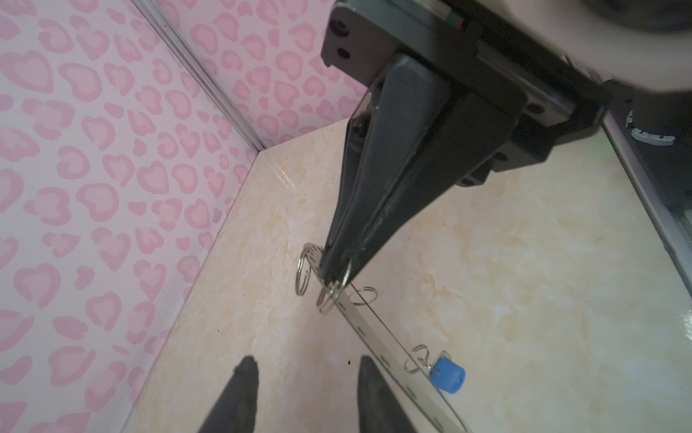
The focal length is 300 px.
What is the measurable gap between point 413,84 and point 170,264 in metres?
0.673

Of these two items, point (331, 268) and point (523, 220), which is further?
point (523, 220)

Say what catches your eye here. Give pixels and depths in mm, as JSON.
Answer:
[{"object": "blue oval plastic tag", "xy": [448, 376], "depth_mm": 310}]

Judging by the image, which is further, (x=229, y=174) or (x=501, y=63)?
(x=229, y=174)

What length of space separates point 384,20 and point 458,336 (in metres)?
0.320

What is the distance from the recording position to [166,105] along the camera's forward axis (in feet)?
2.134

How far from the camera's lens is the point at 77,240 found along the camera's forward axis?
468 millimetres

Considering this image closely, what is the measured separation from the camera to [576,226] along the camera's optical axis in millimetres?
356

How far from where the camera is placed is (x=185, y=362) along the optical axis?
495 mm

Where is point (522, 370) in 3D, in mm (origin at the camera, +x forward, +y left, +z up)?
(302, -157, -130)

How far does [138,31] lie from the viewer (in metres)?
0.608

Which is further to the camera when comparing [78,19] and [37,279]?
[78,19]

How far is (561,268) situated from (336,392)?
27.2 cm

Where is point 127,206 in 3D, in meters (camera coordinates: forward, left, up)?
(0.548, 0.449, 0.018)

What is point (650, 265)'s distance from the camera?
12.20 inches

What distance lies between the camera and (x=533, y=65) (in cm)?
10.8

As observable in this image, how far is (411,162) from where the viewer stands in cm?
10.7

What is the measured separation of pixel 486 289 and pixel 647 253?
0.441ft
